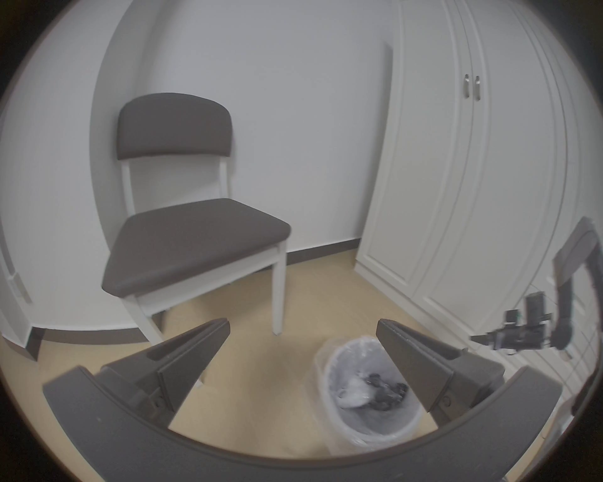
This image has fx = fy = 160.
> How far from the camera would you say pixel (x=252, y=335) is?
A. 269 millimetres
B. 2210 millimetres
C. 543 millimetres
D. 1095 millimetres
C
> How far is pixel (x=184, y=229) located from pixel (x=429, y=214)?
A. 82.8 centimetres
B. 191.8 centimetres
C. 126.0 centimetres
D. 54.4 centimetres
A
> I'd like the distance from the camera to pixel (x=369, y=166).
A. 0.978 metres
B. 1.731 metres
A
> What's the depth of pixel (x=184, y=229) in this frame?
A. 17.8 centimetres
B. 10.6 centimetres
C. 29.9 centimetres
C
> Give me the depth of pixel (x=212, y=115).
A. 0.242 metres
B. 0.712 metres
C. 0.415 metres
C
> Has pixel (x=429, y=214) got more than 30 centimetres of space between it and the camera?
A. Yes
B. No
A
